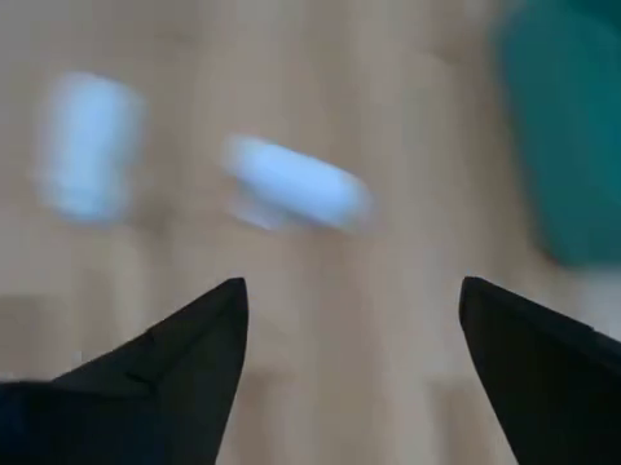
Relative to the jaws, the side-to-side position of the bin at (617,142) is twenty-six centimetres right.
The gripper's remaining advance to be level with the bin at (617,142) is twenty-nine centimetres.
